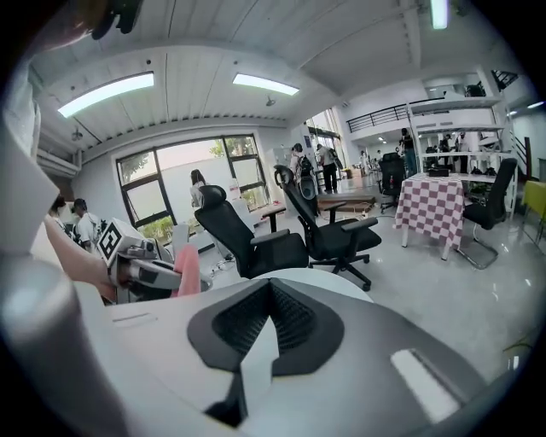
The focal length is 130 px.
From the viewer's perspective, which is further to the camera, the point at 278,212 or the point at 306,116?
the point at 306,116

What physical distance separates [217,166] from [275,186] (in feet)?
5.361

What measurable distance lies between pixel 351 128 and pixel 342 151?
1000 mm

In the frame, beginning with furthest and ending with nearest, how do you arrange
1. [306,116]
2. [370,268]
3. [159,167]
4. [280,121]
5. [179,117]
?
[280,121] → [306,116] → [159,167] → [179,117] → [370,268]

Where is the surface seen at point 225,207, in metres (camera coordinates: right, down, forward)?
(-0.407, -0.073, 1.105)

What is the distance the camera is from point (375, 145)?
347.8 centimetres

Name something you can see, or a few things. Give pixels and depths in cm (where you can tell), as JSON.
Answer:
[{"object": "checkered table", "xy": [434, 206]}, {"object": "cloth", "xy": [188, 270], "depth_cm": 16.3}]

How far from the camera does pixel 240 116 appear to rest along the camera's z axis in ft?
9.181

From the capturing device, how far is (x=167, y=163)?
2.347m

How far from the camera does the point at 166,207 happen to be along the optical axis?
238.7 centimetres

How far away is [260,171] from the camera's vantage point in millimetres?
3677

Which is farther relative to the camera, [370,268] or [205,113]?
[205,113]

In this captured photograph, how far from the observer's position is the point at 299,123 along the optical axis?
3.361 m

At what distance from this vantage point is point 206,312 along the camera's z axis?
0.053 metres

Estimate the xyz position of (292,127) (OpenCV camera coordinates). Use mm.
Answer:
(663, -2835, 3629)

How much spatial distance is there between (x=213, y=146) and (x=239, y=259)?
126.18 inches

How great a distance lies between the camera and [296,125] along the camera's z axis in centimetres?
349.1

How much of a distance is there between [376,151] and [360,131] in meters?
0.977
